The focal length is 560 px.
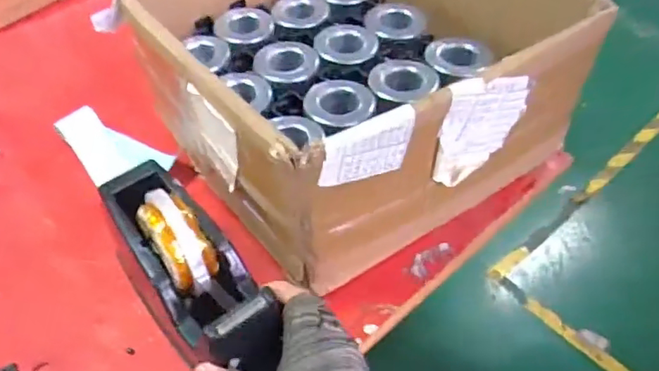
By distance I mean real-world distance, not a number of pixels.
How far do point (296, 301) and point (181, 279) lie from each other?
9.3 cm

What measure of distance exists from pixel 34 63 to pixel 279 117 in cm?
46.3

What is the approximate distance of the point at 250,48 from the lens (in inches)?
21.61

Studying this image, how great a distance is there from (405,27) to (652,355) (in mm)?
1697

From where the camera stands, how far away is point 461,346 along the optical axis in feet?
4.894

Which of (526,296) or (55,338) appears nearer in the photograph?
(55,338)

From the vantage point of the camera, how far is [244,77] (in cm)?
51.6

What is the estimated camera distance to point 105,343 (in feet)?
1.518

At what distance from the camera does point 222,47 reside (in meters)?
0.547

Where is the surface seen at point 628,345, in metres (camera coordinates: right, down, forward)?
(1.004, 0.541, 1.999)

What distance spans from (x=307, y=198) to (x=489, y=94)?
15.3cm

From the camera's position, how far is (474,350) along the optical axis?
1.475 meters

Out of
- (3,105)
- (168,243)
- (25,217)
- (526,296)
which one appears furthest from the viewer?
(526,296)

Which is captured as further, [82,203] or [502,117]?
[82,203]

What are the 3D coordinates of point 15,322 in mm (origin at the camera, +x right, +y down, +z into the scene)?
(-281, 123, 477)

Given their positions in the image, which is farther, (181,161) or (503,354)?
(503,354)

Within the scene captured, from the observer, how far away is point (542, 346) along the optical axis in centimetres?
139.2

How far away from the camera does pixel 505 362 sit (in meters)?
1.433

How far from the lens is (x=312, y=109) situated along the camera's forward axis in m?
0.485

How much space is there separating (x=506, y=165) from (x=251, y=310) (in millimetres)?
287

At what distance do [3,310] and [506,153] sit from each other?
0.478 metres

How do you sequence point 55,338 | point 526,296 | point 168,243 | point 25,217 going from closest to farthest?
1. point 168,243
2. point 55,338
3. point 25,217
4. point 526,296

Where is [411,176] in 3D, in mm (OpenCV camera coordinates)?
(61, -7, 430)
